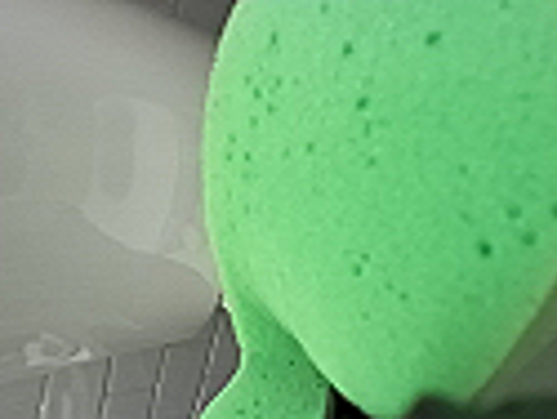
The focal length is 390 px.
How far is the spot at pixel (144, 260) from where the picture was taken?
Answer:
39.1 cm
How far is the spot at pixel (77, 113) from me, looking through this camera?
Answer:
32.5 cm
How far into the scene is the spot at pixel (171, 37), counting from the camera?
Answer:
35.5 cm
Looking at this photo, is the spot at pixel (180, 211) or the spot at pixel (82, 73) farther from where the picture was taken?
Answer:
The spot at pixel (180, 211)
